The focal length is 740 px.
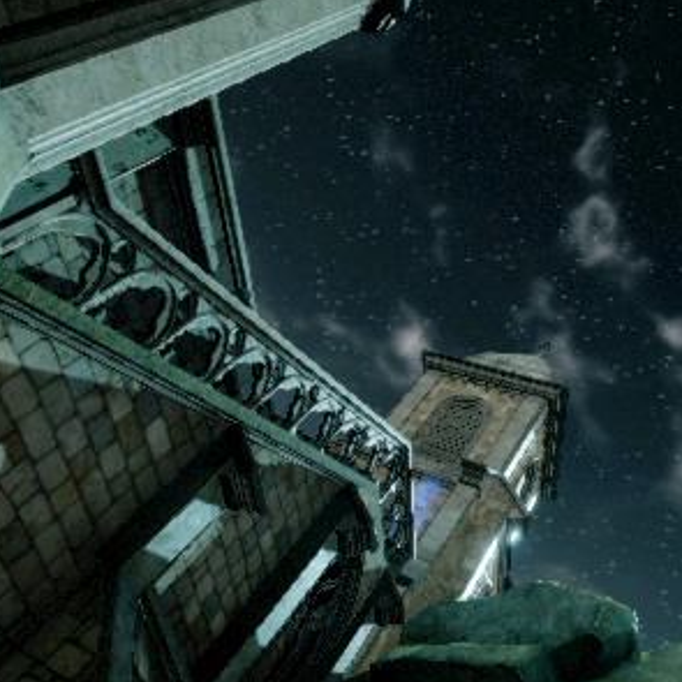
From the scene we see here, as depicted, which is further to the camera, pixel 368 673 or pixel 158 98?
pixel 368 673

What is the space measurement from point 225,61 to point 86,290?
8.19 feet

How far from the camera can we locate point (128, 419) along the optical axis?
26.8ft

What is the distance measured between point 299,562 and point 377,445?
2960 mm

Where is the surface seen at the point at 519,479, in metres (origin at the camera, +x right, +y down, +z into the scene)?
(6.25, 4.95, 25.48)

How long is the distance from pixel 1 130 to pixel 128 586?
16.9 ft

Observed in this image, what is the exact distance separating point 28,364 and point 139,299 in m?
4.56

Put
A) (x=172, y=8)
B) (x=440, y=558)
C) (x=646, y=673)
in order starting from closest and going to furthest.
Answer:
(x=172, y=8)
(x=646, y=673)
(x=440, y=558)

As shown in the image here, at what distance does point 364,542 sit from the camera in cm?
1238

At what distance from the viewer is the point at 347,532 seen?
12.2 meters

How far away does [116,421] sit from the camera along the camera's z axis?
8031 mm

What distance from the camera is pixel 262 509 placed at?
30.5 ft

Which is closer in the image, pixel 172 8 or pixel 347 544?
pixel 172 8

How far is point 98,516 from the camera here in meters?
8.09

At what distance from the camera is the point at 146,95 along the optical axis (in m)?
6.25

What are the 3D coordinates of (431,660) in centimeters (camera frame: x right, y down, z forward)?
(148, 525, 1169)

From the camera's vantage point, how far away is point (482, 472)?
22.2 m

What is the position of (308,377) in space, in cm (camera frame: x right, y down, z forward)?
(-47, 60, 1098)

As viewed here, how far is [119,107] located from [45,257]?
441 centimetres

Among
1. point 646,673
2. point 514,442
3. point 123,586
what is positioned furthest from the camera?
point 514,442

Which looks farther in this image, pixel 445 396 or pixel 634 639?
pixel 445 396

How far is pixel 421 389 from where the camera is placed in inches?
1108

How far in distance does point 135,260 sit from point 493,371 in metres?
22.0
